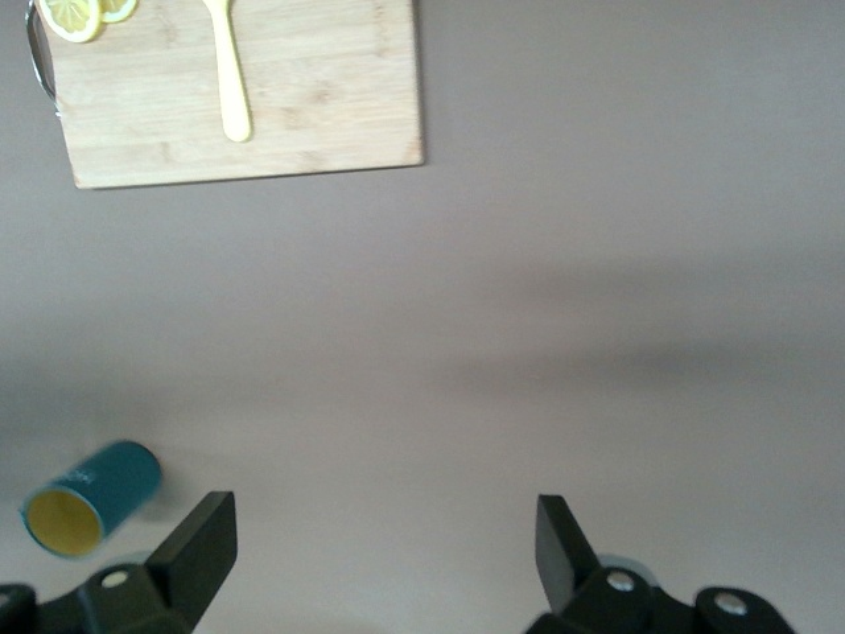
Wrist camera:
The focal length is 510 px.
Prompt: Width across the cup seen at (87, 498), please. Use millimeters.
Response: 74 mm

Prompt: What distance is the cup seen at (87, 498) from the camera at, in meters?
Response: 0.475 m

